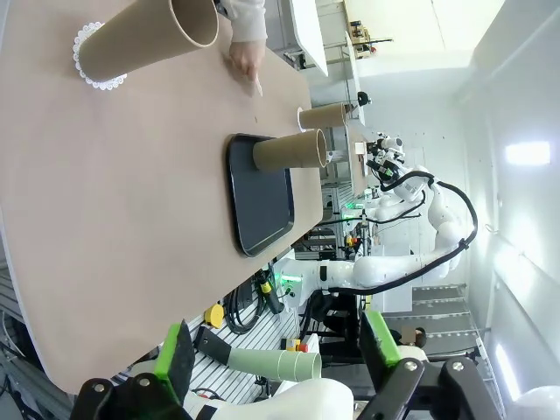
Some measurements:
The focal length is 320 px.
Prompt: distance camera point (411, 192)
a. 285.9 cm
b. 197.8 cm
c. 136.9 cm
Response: c

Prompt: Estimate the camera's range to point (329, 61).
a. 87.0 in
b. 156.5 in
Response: b

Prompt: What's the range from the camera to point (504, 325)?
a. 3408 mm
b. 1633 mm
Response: a

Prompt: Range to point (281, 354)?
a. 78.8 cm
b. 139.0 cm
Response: a

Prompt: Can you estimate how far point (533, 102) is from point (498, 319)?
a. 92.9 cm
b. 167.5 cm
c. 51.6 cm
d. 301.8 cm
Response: d

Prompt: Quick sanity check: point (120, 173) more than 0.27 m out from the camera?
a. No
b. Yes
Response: b

